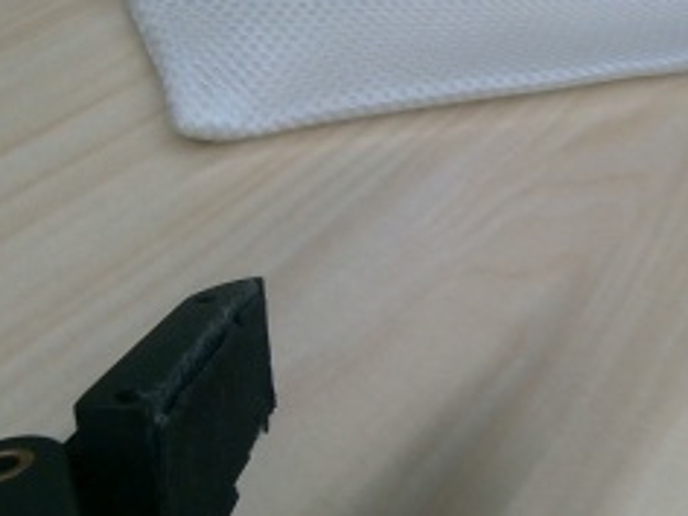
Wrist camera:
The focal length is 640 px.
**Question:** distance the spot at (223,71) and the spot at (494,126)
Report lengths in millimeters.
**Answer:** Roughly 82 mm

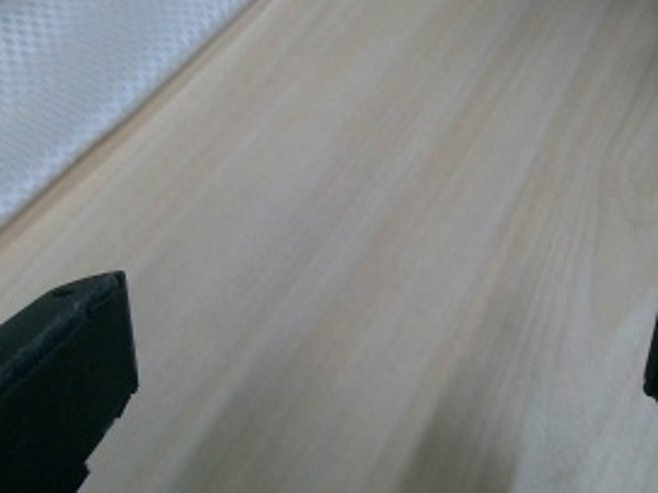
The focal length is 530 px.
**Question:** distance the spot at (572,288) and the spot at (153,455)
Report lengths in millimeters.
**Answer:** Roughly 117 mm

